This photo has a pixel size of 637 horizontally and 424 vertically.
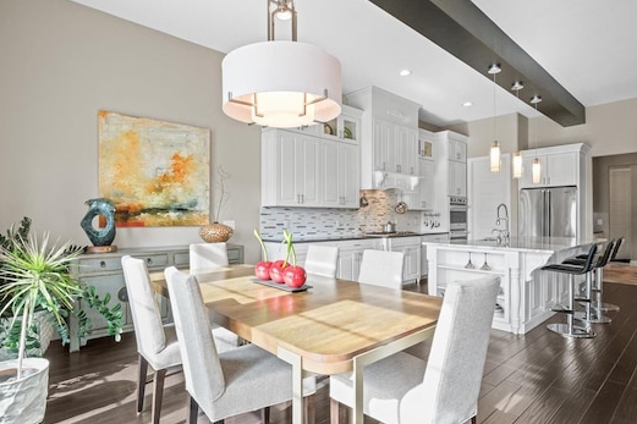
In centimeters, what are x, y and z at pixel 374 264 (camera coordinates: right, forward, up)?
(39, 260, -37)

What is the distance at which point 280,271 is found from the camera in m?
2.30

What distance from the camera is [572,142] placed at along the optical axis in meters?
6.73

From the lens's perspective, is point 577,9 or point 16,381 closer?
point 16,381

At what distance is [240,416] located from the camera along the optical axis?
2138 millimetres

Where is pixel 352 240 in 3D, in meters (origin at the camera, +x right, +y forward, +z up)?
(0.47, 5.23, -0.40)

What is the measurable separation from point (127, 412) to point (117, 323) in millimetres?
528

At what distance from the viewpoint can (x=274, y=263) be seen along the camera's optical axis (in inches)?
95.6

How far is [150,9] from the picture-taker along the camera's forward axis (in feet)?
11.3

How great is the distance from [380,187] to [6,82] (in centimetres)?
451

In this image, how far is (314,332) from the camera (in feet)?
4.71

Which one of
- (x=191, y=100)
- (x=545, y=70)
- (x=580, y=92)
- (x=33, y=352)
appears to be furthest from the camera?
(x=580, y=92)

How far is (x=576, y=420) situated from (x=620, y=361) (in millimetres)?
1276

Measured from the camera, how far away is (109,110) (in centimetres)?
355

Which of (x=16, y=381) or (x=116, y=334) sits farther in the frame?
(x=116, y=334)

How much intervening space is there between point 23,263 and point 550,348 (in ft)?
12.7

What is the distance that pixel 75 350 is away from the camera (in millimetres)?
2992

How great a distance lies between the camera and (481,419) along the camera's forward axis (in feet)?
6.93

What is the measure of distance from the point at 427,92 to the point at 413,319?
4937 millimetres

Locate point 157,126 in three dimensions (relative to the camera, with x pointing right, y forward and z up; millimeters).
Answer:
(-1667, 3815, 879)

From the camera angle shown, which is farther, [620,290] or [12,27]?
[620,290]

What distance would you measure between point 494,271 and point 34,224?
4332 mm

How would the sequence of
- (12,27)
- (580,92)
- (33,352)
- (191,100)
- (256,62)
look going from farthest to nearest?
1. (580,92)
2. (191,100)
3. (12,27)
4. (33,352)
5. (256,62)
